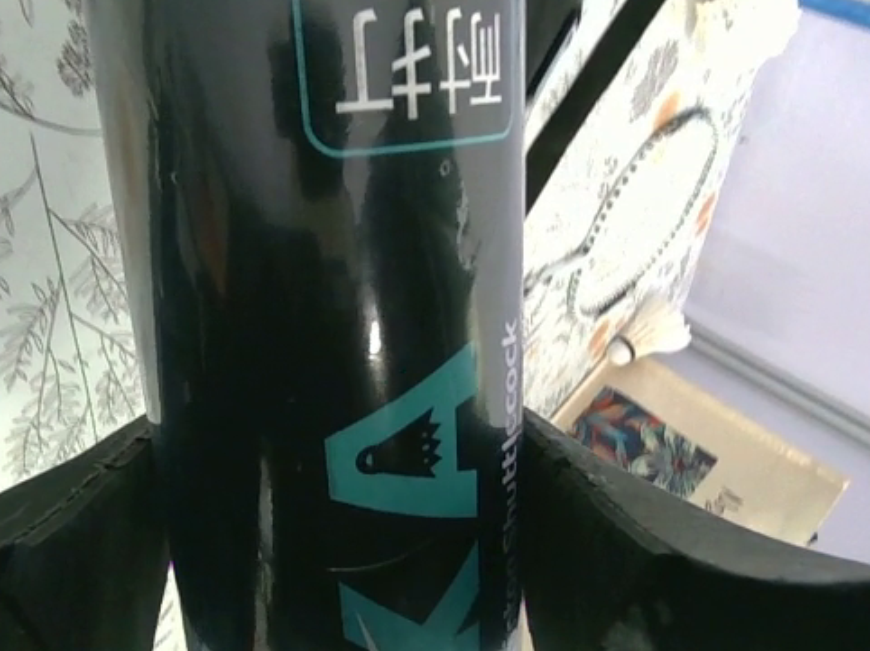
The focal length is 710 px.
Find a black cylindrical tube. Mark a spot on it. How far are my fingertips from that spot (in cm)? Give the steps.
Where the fingertips would meet: pixel (341, 413), depth ≈ 14.9 cm
Black cylindrical tube: pixel (309, 49), depth ≈ 8.7 cm
Ahead = object depth − fingertip depth = 8.7 − 14.9 = -6.2 cm
Right of the fingertips ≈ -0.3 cm
Down from the fingertips ≈ -5.3 cm
Straight-line distance = √(ahead² + right² + down²) = √((-6.2)² + (-0.3)² + (-5.3)²) = 8.2 cm
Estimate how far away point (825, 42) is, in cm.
60.3
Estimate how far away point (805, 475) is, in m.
0.683
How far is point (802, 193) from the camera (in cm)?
72.9
